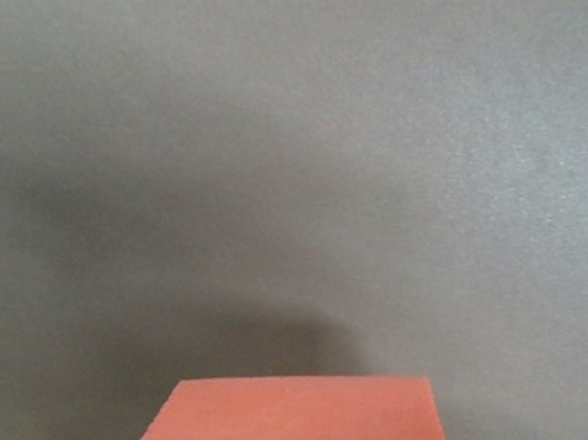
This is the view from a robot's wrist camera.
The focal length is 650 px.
(1) In this photo, does pixel [489, 88] lie less than 6.4 inches from the point the shot was taken from?
Solution: Nope.
(2) Camera distance of pixel [379, 42]? Use inches.
Solution: It's about 8.1 inches away.
(3) the depth at pixel [381, 334]? Use inches.
Solution: 8.4 inches from the camera.
(4) What's the spatial distance between pixel [103, 273] and pixel [378, 179]? Use inches.
Solution: It's about 3.8 inches.
(5) Tell me the distance from the viewpoint to pixel [378, 179]. Use inches.
Solution: Roughly 8.2 inches from the viewpoint.
